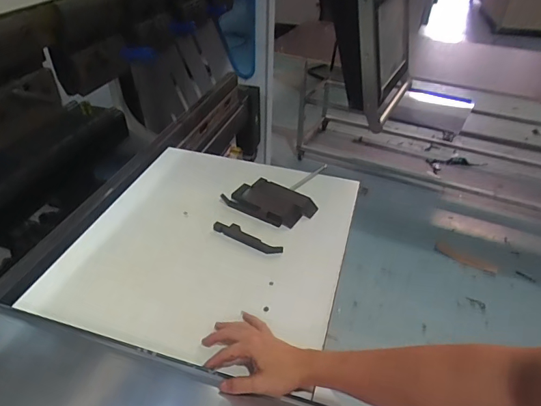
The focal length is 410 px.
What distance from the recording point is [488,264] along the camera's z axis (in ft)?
6.408

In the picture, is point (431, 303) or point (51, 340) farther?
point (431, 303)

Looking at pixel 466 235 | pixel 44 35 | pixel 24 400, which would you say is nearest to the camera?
pixel 24 400

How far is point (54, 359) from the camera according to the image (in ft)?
1.963

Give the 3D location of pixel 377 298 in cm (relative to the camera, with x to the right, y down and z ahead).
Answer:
(47.9, 42.7, 184.0)

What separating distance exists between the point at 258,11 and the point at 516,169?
1.839 metres

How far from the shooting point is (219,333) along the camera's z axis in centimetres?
61.0

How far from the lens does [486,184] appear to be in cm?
238.2

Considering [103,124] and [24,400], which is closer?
[24,400]

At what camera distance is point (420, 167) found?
2.544 m

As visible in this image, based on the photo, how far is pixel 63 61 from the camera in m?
0.743

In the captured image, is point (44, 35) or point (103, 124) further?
point (103, 124)

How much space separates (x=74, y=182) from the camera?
4.244 feet

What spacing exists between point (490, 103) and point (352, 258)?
1236mm

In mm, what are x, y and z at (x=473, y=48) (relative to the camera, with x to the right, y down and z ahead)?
(1179, -901, 2389)

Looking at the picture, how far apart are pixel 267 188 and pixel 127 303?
0.374 metres

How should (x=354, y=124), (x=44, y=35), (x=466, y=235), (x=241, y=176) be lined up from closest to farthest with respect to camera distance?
(x=44, y=35) → (x=241, y=176) → (x=466, y=235) → (x=354, y=124)

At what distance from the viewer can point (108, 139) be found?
4.315 ft

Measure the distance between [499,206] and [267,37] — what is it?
1.528 metres

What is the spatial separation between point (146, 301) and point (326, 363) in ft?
1.044

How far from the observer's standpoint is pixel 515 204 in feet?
7.355

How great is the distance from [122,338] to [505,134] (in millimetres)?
2604

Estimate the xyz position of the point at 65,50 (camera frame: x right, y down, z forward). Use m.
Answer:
(-0.365, -0.270, 0.730)
